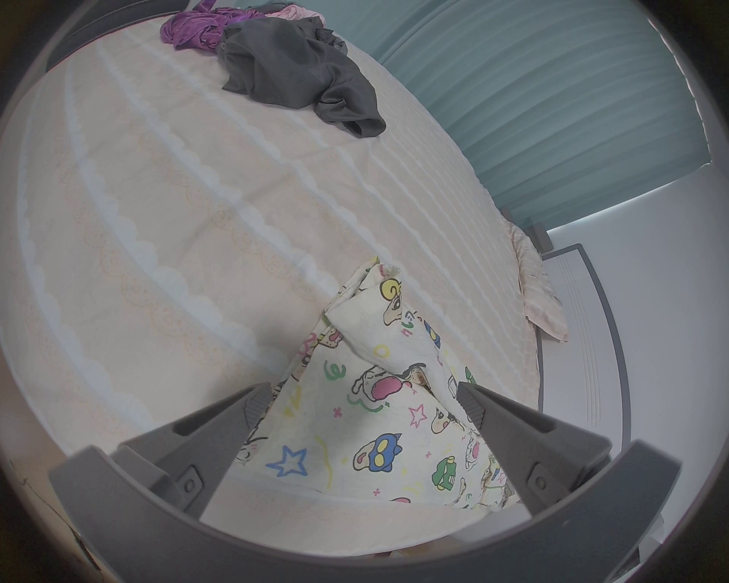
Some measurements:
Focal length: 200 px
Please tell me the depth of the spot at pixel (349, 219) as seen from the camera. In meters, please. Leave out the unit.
0.20

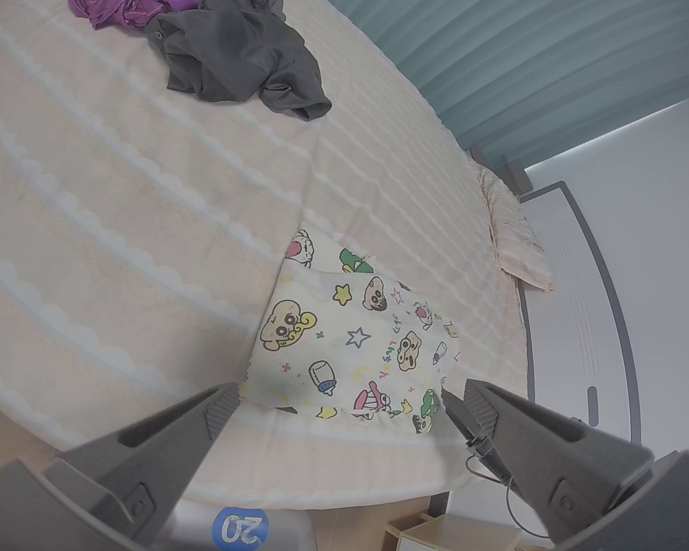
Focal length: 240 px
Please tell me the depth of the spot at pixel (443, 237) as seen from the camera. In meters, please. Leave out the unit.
0.56

